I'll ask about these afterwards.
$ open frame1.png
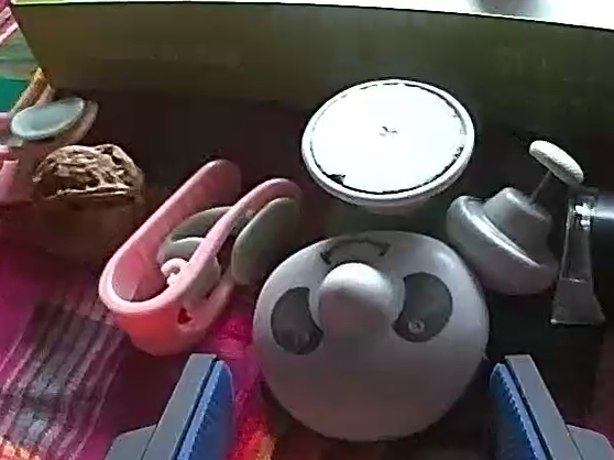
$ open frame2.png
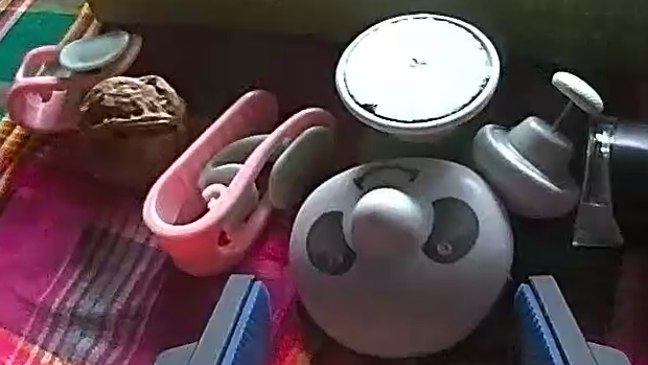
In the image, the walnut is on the left.
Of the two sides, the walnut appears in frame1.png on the left.
